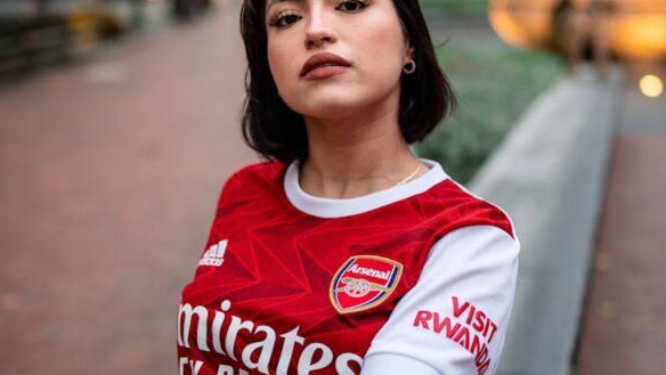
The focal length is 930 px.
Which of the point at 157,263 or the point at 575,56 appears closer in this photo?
the point at 157,263

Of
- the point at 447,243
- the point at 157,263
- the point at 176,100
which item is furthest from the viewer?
the point at 176,100

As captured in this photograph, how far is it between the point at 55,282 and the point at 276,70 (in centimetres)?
430

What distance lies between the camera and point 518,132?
7413 mm

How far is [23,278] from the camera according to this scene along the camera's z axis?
588 centimetres

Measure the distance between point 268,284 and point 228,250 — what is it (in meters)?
0.20

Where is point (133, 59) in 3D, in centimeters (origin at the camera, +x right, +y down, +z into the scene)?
(-426, -273, 1987)

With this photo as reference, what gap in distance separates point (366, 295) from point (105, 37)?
2149 cm

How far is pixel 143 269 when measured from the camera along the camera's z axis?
19.9ft

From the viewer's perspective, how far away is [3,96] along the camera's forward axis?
14.3 meters

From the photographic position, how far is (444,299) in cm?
166

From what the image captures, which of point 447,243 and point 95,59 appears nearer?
point 447,243

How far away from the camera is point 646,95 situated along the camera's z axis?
11.4 meters

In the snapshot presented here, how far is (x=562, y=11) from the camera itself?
13084mm

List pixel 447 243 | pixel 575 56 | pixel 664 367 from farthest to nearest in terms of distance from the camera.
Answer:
pixel 575 56, pixel 664 367, pixel 447 243

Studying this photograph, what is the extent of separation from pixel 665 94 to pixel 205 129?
5.70m

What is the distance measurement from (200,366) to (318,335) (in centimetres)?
35

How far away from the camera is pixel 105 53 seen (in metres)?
21.0

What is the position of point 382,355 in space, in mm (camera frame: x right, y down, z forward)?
(87, 293, 1618)

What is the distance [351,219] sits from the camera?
74.6 inches

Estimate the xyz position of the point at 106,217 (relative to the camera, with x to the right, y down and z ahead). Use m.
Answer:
(-1.81, 0.24, 7.43)

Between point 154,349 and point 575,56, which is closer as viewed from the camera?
point 154,349

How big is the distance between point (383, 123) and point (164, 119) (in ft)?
34.9
